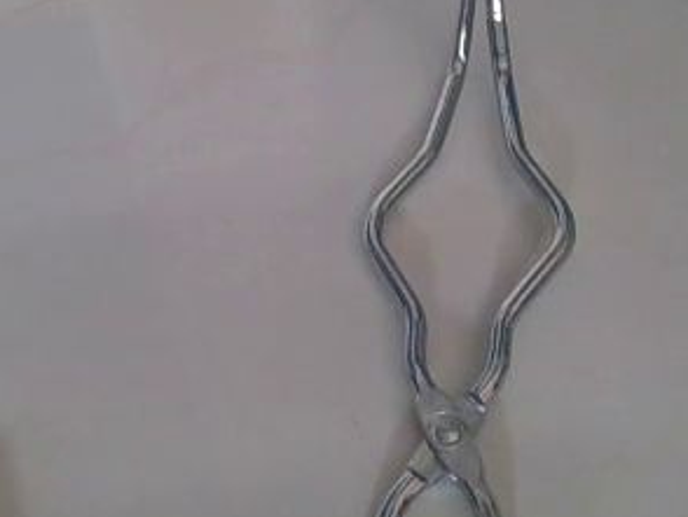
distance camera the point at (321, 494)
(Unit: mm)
around 166 millimetres
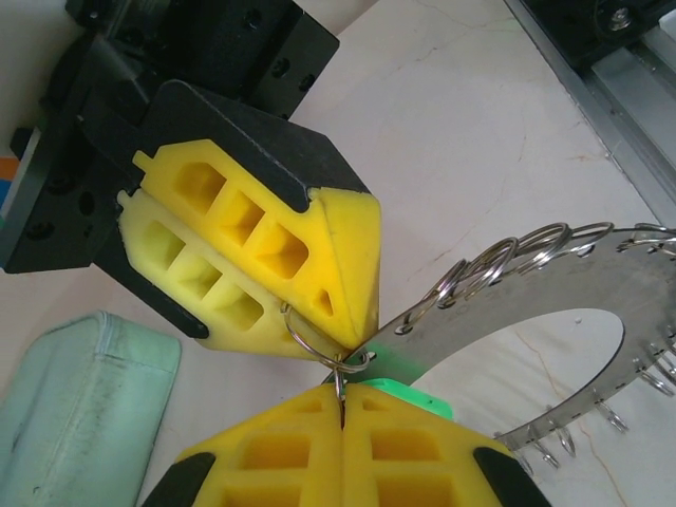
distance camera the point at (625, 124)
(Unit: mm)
around 248 millimetres
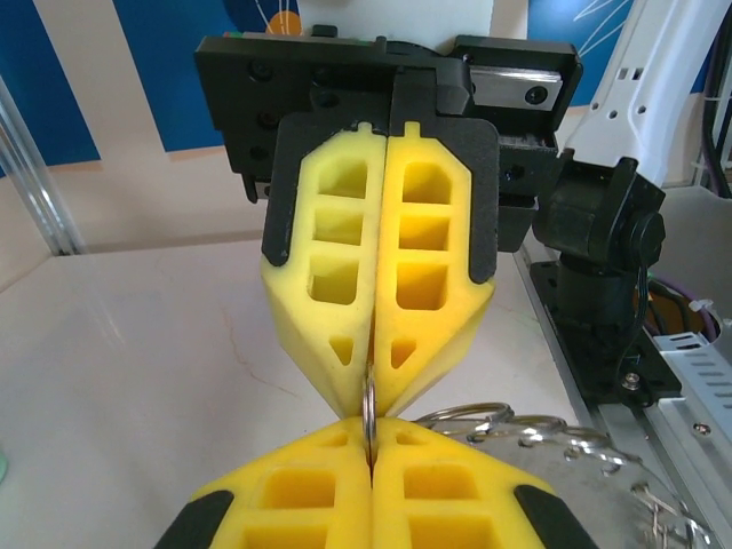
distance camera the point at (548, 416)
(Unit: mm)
around 317 millimetres
